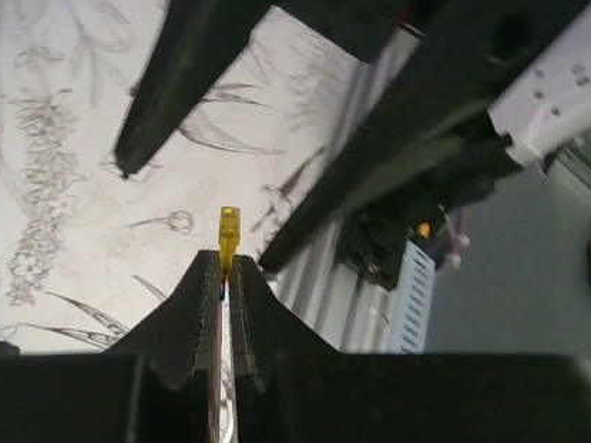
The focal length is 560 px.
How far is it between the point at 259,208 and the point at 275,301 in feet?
1.227

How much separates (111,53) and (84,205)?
14.2 cm

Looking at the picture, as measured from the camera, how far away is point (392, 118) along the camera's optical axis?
12.6 centimetres

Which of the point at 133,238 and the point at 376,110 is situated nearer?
the point at 376,110

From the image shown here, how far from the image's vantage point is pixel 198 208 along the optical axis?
44.1 cm

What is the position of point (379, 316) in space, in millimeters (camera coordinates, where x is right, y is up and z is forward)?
(73, -84, 512)

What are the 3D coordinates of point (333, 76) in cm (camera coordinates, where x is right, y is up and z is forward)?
(4.1, 15.9, 61.2)

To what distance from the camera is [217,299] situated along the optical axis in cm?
10.7

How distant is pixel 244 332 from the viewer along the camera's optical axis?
9.1 cm

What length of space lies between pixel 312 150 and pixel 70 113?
0.776ft

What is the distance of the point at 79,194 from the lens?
0.382 m

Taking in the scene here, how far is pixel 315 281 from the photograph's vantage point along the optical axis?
48.8 centimetres

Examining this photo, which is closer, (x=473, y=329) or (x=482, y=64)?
(x=482, y=64)

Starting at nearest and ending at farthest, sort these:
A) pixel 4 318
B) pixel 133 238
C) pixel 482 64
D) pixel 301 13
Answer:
pixel 482 64 < pixel 301 13 < pixel 4 318 < pixel 133 238

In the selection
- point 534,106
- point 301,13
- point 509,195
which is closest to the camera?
point 301,13

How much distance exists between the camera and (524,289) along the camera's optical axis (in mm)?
664

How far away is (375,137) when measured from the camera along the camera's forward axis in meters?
0.128

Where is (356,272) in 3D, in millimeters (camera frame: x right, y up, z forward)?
(54, -46, 518)

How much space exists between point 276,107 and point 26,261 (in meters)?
0.284

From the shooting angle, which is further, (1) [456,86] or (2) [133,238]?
(2) [133,238]

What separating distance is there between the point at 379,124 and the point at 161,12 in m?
0.427

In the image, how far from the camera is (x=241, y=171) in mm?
482

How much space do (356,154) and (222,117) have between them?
0.378 meters
